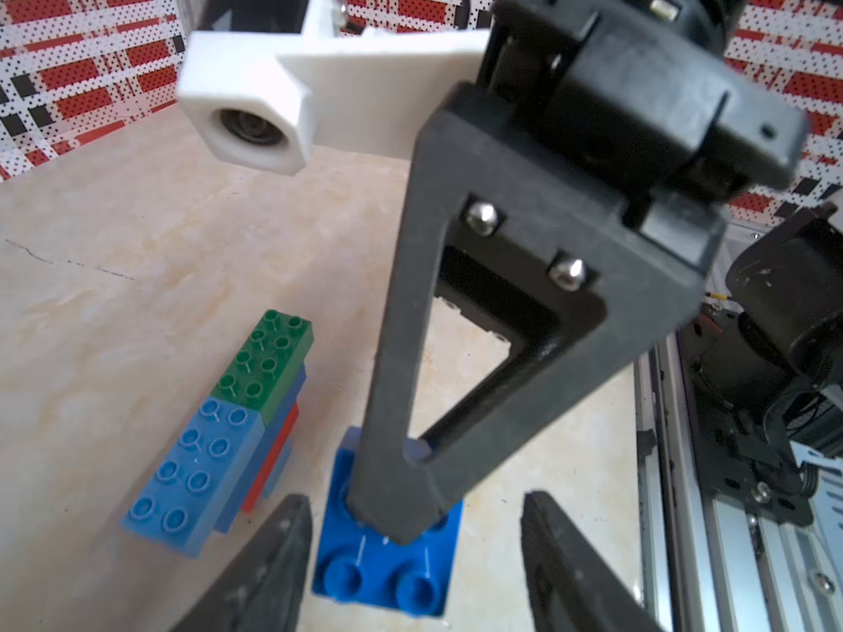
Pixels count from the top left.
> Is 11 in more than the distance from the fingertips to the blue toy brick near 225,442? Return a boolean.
True
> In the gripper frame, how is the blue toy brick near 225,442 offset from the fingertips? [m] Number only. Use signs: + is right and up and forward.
(-0.096, -0.066, 0.082)
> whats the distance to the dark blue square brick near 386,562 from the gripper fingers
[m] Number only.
0.012
